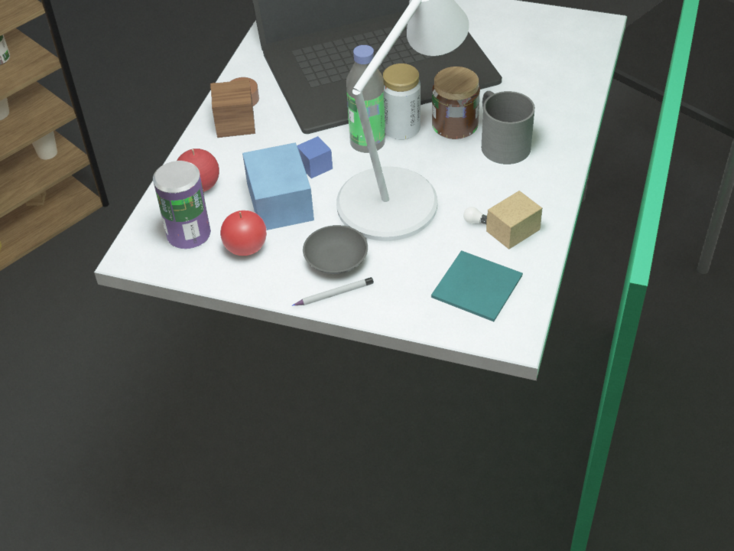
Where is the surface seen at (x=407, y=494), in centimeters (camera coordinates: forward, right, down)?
(230.1, 8.5, 46.5)

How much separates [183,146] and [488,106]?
1.615 feet

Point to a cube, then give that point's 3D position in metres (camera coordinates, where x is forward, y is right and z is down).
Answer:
[232,109], at (1.726, -0.214, -0.265)

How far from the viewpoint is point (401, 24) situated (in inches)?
56.67

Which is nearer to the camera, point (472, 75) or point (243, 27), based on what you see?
point (472, 75)

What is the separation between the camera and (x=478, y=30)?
76.37 inches

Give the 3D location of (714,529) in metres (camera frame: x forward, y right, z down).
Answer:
(2.221, 0.712, 0.521)

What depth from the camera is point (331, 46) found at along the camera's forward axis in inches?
74.89

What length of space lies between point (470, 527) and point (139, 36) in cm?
200.4

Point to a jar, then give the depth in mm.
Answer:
[456,102], 1684 mm

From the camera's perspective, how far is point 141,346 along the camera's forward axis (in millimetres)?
2600

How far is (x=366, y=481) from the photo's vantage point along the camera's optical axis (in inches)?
91.59

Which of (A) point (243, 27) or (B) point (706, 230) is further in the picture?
(A) point (243, 27)

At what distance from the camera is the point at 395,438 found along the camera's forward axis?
2.40 meters

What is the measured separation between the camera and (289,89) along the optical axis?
1.82 m

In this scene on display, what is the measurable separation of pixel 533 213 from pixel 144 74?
2062mm

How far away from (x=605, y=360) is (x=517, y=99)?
1.01 metres

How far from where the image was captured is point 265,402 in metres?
2.48

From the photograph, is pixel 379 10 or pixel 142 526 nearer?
pixel 379 10
